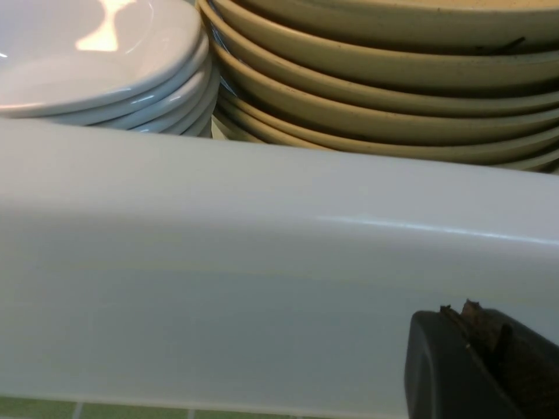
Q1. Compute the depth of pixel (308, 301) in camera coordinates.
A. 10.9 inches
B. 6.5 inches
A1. B

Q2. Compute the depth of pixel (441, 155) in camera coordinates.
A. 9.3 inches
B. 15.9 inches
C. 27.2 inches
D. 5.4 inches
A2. A

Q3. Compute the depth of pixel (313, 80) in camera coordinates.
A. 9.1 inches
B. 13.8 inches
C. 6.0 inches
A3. A

